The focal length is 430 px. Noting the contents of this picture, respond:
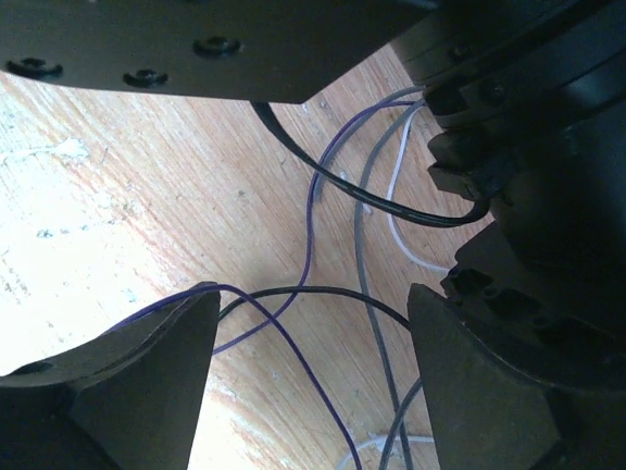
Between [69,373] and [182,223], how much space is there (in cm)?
11.3

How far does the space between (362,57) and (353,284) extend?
13.0 cm

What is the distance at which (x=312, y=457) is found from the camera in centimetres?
18.2

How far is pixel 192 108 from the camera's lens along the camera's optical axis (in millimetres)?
183

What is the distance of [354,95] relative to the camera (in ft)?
0.643

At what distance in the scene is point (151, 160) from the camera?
179 mm

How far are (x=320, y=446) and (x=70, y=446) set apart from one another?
14.1 centimetres

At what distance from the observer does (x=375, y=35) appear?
63 millimetres

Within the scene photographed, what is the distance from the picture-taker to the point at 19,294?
167 millimetres

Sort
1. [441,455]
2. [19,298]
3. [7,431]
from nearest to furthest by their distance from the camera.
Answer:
[7,431], [441,455], [19,298]

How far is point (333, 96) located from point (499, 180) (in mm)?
117

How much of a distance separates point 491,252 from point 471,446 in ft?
0.195

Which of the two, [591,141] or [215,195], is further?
[215,195]

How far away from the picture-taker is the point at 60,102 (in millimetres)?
174

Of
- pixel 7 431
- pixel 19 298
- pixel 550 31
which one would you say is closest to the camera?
pixel 7 431

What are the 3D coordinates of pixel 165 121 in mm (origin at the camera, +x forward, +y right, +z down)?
(181, -61, -47)

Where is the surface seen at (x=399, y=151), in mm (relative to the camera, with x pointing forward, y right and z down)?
(197, 40, -38)

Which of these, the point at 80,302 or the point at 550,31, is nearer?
the point at 550,31

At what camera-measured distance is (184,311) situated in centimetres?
11.3

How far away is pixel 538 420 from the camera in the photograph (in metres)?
0.064

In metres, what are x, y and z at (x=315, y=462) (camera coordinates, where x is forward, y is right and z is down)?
(0.182, 0.001, 0.099)

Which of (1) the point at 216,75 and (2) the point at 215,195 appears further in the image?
(2) the point at 215,195

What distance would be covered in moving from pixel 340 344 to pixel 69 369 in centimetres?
12.9
